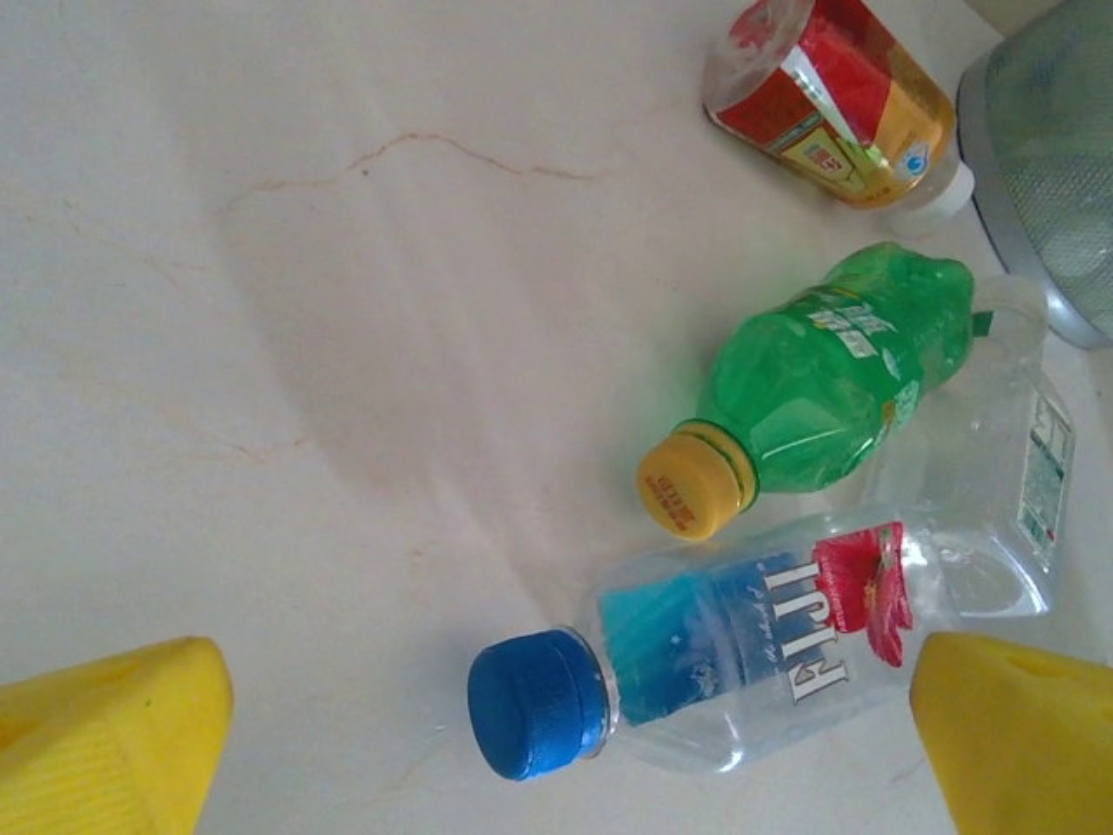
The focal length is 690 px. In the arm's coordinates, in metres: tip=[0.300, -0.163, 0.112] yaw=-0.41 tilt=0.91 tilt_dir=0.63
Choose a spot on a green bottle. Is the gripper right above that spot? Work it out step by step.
Green bottle: pixel (818, 392)
Where the gripper would land: (361, 654)
Error right in the picture ≈ 0.115 m
Error up in the picture ≈ 0.073 m
Picture right, in the arm's axes = (cos(yaw), sin(yaw)) = (cos(-0.41), sin(-0.41)) = (0.917, -0.399)
Picture up, in the arm's axes = (-sin(yaw), cos(yaw)) = (0.399, 0.917)
Move = error right × picture right + error up × picture up = 0.115 × (0.917, -0.399) + 0.073 × (0.399, 0.917) = (0.135, 0.021) m
Goal = tip + move = (0.300, -0.163) + (0.135, 0.021) = (0.435, -0.142) m
Distance to move = √(0.135² + 0.021²) = 0.137 m
Lined up (within 0.02 m)? 0.137 ≥ 0.02, so no
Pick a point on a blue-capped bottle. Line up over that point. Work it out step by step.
Blue-capped bottle: pixel (750, 644)
Where the gripper would land: (361, 654)
Error right in the picture ≈ 0.079 m
Error up in the picture ≈ 0.002 m
Picture right, in the arm's axes = (cos(yaw), sin(yaw)) = (cos(-0.41), sin(-0.41)) = (0.917, -0.399)
Picture up, in the arm's axes = (-sin(yaw), cos(yaw)) = (0.399, 0.917)
Move = error right × picture right + error up × picture up = 0.079 × (0.917, -0.399) + 0.002 × (0.399, 0.917) = (0.073, -0.030) m
Goal = tip + move = (0.300, -0.163) + (0.073, -0.030) = (0.373, -0.193) m
Distance to move = √(0.073² + (-0.030)²) = 0.079 m
Already lined up (within 0.02 m)? 0.079 ≥ 0.02, so no
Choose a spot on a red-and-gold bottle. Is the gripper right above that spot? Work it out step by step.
Red-and-gold bottle: pixel (835, 96)
Where the gripper would land: (361, 654)
Error right in the picture ≈ 0.149 m
Error up in the picture ≈ 0.199 m
Picture right, in the arm's axes = (cos(yaw), sin(yaw)) = (cos(-0.41), sin(-0.41)) = (0.917, -0.399)
Picture up, in the arm's axes = (-sin(yaw), cos(yaw)) = (0.399, 0.917)
Move = error right × picture right + error up × picture up = 0.149 × (0.917, -0.399) + 0.199 × (0.399, 0.917) = (0.216, 0.123) m
Goal = tip + move = (0.300, -0.163) + (0.216, 0.123) = (0.516, -0.040) m
Distance to move = √(0.216² + 0.123²) = 0.249 m
Lined up (within 0.02 m)? 0.249 ≥ 0.02, so no
